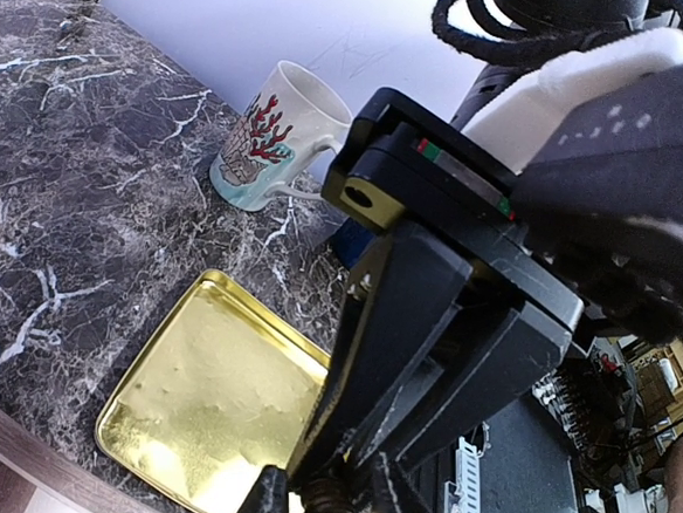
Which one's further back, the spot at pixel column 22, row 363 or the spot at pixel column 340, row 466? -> The spot at pixel column 22, row 363.
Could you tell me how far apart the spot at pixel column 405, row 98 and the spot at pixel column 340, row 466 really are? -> 95 mm.
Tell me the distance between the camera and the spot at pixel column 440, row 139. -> 94 mm.
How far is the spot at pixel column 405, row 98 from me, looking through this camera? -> 95 mm.
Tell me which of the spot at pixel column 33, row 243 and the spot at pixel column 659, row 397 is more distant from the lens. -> The spot at pixel column 659, row 397.
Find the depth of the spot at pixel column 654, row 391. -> 3455 mm.
